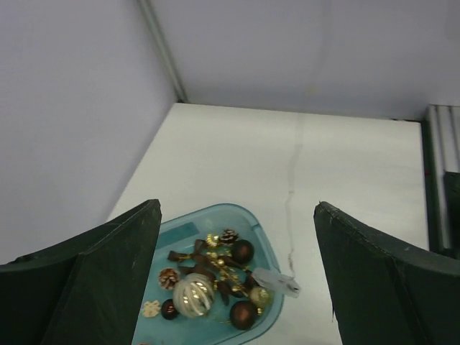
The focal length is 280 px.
Quick one: is the brown ball at pixel 243,312 leftward of the tool tip? Answer: no
Going 5 inches along the direction the fingers point: short of the brown ball at pixel 243,312 still? Answer: no
